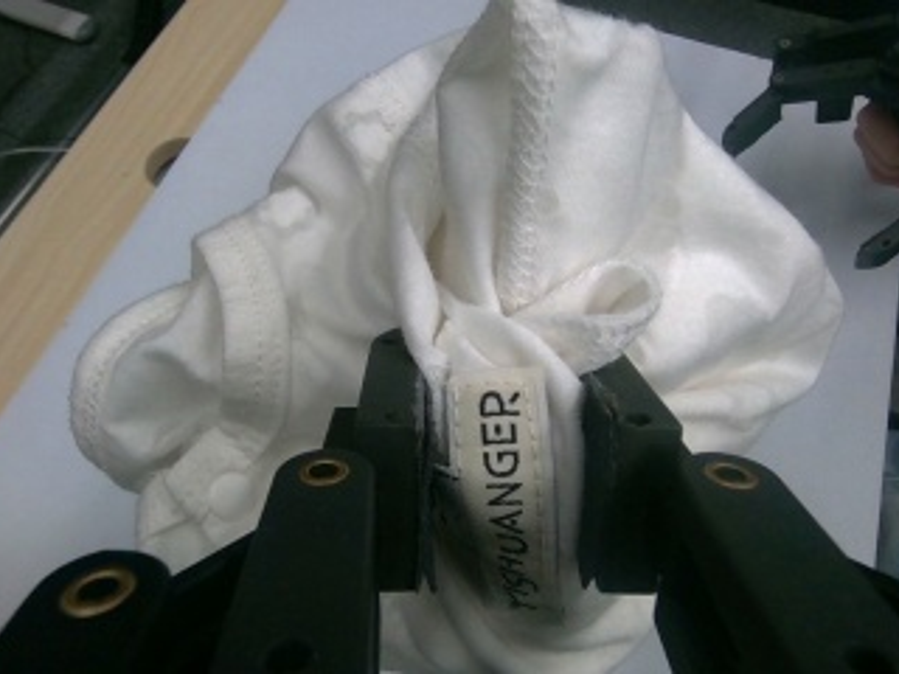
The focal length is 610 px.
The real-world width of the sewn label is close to 1.3 cm.
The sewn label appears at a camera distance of 8.3 cm.
